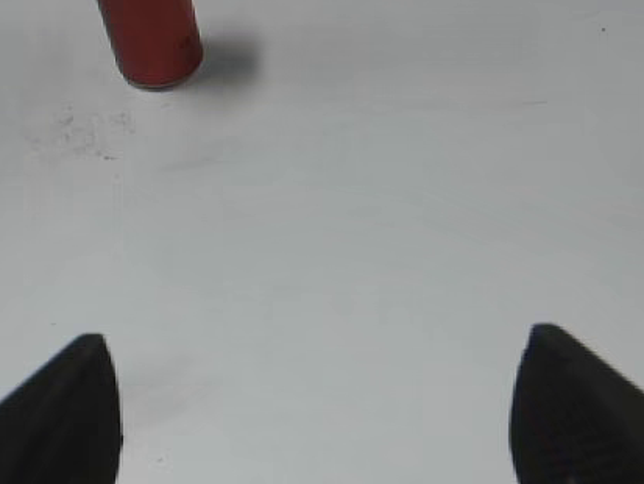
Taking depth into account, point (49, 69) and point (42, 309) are 0.187 m apart.
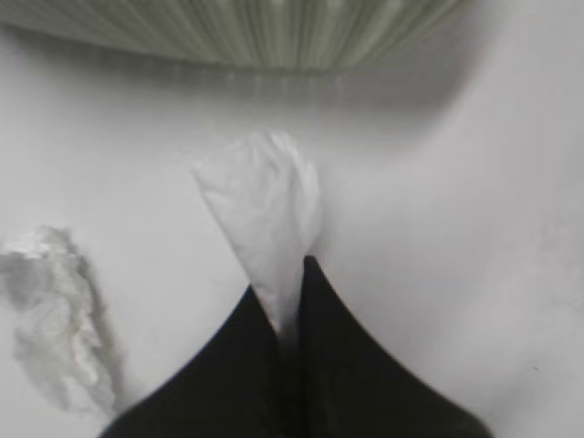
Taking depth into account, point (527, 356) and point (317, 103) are 0.120 m apart.
